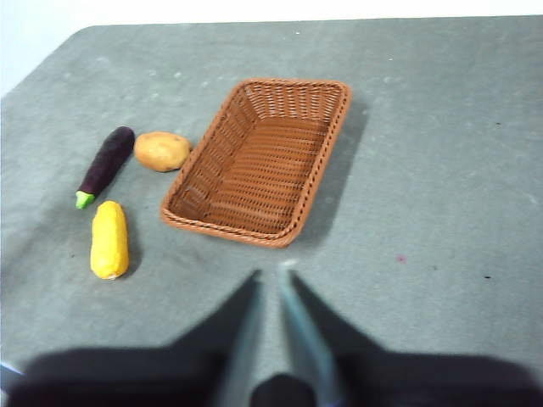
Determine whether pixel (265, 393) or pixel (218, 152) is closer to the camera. pixel (265, 393)
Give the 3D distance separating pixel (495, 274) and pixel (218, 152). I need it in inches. about 15.1 inches
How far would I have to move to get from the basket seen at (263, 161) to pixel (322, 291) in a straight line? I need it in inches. about 8.6 inches
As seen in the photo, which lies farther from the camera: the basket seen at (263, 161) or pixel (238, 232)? the basket seen at (263, 161)
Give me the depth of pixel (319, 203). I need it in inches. about 20.3 inches
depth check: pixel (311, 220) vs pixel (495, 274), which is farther pixel (311, 220)
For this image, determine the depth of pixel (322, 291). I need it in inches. about 17.4 inches
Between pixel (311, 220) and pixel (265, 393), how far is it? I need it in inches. about 14.5 inches
